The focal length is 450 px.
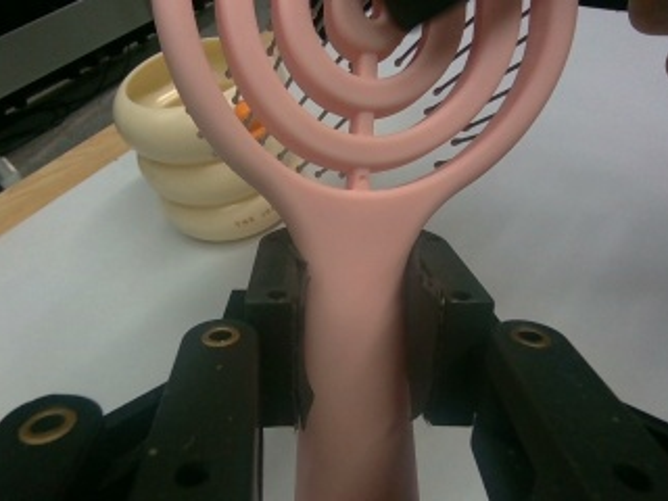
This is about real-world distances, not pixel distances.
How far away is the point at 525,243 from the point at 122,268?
0.26 meters

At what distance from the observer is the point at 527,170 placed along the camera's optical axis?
310mm

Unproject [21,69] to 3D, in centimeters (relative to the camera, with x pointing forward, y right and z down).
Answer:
(136.8, -98.9, -57.3)

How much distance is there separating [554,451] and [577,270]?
0.747 ft

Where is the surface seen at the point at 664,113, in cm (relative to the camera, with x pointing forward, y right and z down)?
(33.1, 23.2, -9.6)

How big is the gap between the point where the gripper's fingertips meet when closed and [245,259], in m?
0.18

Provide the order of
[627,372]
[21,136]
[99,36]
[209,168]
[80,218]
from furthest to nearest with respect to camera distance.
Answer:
[21,136] > [99,36] > [80,218] > [209,168] > [627,372]

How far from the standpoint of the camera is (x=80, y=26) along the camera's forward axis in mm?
1439

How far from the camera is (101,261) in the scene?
303mm

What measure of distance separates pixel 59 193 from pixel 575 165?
0.41 m

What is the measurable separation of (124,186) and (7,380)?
0.548ft

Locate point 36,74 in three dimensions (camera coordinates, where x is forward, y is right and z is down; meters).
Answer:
(1.405, -0.966, -0.573)

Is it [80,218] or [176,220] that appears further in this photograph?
[80,218]

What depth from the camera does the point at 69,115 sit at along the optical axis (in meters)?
1.73

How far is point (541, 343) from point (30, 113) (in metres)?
2.18

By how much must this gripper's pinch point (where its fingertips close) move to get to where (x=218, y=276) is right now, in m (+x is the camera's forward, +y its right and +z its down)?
(0.167, -0.076, 0.009)

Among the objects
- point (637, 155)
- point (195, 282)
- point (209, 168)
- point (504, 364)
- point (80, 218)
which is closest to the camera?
point (504, 364)

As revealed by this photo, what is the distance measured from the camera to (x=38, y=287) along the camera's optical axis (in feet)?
0.97

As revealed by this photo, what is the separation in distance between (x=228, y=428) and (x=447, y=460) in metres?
0.17

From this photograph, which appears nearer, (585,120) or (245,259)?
(245,259)

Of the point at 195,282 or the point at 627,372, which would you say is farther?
the point at 195,282

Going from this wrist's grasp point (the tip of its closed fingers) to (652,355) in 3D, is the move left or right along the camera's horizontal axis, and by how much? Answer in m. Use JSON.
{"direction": "right", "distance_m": 0.145}

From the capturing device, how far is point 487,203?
294 millimetres

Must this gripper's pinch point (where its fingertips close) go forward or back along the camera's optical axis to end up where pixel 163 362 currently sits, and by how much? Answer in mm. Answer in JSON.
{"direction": "forward", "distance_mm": 131}

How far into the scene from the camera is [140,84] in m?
0.27

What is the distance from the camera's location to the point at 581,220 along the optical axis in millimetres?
277

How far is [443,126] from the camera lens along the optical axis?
0.234 feet
